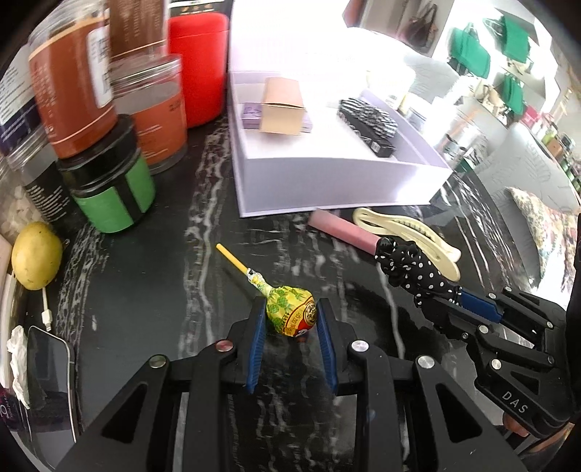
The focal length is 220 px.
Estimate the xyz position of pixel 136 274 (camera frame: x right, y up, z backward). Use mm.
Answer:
(-113, -21, -137)

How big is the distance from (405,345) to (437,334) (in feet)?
0.13

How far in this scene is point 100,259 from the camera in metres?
0.14

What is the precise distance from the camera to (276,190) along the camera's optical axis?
0.16 metres

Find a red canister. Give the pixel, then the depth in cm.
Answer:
(198, 65), 16.8 cm

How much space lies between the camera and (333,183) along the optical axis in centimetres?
17.2

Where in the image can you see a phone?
[51,378]

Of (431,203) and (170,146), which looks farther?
(431,203)

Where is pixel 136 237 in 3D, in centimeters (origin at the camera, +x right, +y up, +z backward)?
(-12.5, 0.6, -15.2)

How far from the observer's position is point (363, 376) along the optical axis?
0.214 ft

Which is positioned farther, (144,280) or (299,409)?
(144,280)

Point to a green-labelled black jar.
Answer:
(113,182)

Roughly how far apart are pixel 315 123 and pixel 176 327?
0.954 feet

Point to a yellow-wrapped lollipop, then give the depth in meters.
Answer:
(289,314), 0.104 meters

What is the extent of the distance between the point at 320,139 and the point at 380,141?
0.257 feet

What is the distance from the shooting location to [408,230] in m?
0.18

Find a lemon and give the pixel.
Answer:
(36, 256)

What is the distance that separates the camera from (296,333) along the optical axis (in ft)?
0.35

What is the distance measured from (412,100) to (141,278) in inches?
23.36

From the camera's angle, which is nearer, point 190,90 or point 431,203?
point 190,90

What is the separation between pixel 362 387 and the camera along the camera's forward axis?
61mm

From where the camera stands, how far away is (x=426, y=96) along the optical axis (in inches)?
19.69
